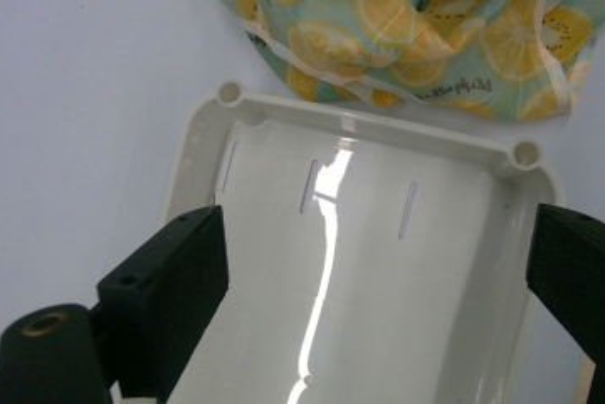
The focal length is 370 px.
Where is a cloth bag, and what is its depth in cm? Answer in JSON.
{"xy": [419, 46], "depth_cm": 15.1}
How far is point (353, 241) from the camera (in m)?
0.225
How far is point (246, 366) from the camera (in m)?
0.233
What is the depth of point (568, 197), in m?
0.209
